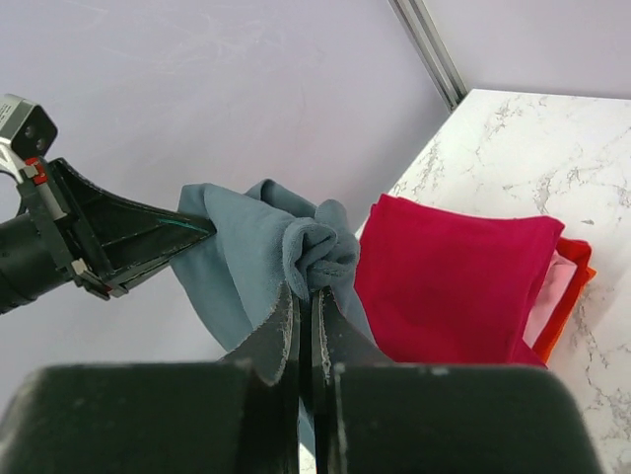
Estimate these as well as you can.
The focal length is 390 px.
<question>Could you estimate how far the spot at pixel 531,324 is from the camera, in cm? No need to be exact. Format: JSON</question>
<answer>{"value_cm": 35}</answer>
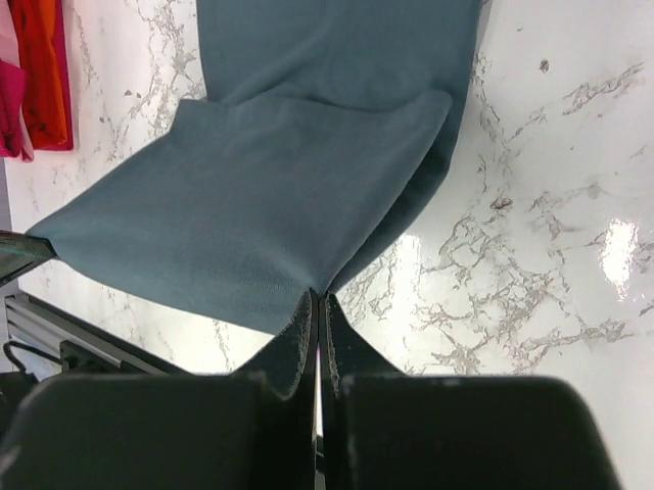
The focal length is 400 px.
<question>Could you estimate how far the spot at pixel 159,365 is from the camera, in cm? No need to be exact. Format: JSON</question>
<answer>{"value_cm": 49}</answer>
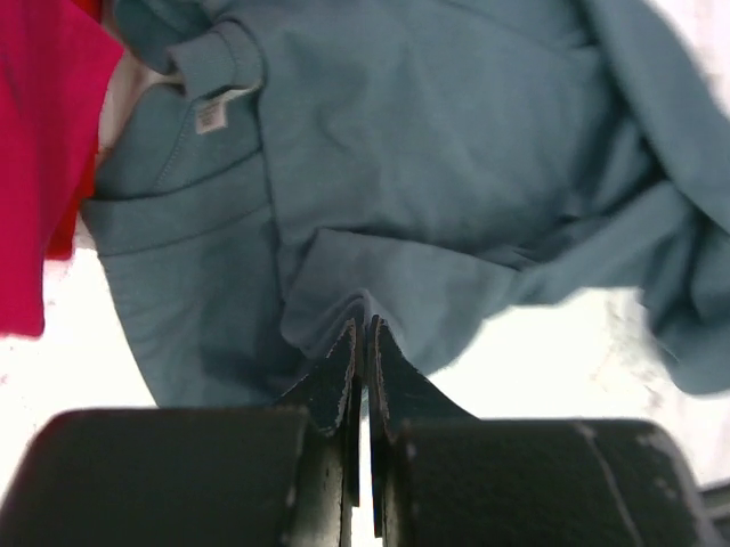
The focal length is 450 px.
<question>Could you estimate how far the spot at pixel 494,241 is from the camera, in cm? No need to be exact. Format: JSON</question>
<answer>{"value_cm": 28}</answer>
